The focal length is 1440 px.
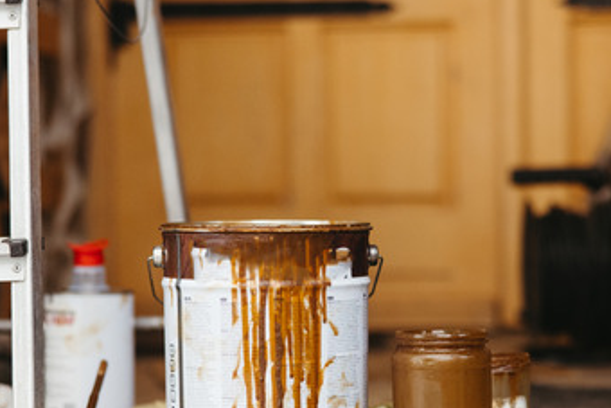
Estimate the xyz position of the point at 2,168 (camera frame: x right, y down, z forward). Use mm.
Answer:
(-635, -75, 3032)

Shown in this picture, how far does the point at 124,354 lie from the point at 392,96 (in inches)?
79.6

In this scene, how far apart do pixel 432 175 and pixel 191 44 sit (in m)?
0.74

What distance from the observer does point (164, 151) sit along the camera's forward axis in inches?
81.7

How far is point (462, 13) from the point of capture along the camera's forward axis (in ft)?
12.5

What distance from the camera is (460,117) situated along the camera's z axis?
3809mm

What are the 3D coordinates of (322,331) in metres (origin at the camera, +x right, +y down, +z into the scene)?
(0.02, 0.13, 1.49)

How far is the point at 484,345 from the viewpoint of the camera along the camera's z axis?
1506 mm

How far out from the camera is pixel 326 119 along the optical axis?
387 centimetres

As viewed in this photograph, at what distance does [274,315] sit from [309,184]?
2.39 m

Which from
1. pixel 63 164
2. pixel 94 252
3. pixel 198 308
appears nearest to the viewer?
pixel 198 308

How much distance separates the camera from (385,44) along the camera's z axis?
3838mm

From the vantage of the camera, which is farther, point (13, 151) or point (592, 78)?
point (592, 78)

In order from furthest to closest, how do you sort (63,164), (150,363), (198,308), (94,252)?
(63,164) → (150,363) → (94,252) → (198,308)

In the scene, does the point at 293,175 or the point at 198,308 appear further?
the point at 293,175

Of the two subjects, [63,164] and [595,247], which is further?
[63,164]

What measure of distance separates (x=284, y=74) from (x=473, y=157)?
554mm

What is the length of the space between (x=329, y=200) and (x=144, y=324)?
1.88 metres

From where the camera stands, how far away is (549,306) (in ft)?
10.2

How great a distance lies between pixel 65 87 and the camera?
3749 mm

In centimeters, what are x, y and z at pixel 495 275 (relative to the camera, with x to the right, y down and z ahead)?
(50, 19, 378)

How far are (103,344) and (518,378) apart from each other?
1.86 feet

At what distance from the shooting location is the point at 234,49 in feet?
12.8
